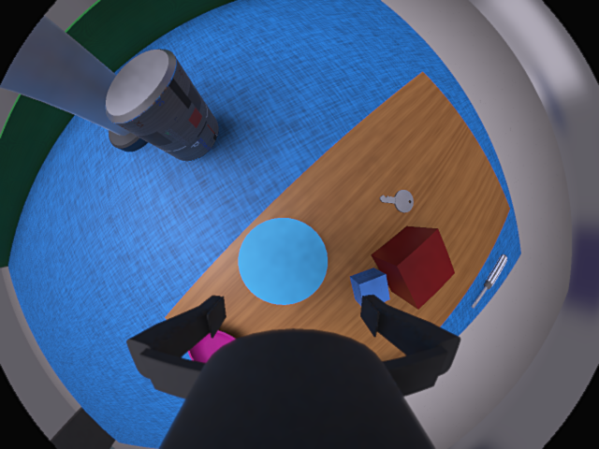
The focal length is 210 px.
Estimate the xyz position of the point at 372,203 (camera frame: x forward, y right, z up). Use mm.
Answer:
(223, 82, 24)

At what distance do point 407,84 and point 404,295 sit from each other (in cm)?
28.6

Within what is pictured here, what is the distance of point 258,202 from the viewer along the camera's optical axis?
8.46 inches

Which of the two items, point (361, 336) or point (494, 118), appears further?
point (494, 118)

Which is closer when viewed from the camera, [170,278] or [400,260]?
[400,260]

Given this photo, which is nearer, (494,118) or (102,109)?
(102,109)

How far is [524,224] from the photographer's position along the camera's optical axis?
3.464ft

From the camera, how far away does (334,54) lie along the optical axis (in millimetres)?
215

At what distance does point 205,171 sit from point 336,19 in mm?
324

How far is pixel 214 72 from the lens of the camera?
0.20 meters

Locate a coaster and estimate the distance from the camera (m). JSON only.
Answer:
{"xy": [283, 261], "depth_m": 0.213}

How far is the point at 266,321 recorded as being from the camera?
217mm

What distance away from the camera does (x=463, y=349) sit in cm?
102.5

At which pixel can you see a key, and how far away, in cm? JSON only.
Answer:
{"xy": [400, 200], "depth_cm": 22.2}

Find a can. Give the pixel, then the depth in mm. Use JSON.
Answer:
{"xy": [162, 106], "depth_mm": 100}

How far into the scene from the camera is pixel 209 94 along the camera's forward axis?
0.671 ft

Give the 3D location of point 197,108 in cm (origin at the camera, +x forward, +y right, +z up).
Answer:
(14.1, -8.7, 9.9)

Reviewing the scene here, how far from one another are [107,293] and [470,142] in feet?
2.02

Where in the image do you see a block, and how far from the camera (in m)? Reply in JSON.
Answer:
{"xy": [370, 284], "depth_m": 0.194}

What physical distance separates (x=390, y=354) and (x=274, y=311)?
183 millimetres

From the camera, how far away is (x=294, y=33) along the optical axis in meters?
0.21

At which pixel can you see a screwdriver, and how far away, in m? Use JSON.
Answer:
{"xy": [491, 277], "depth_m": 0.238}
